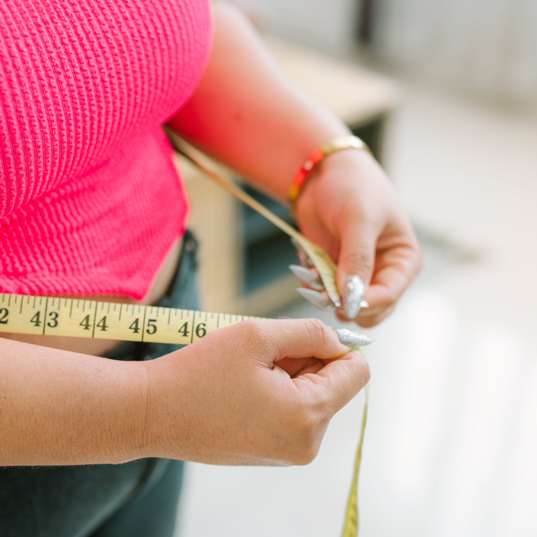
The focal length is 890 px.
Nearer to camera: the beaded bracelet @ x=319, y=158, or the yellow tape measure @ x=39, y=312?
yellow tape measure
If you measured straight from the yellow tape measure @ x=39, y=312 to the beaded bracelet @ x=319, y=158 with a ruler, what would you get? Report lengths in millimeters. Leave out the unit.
213
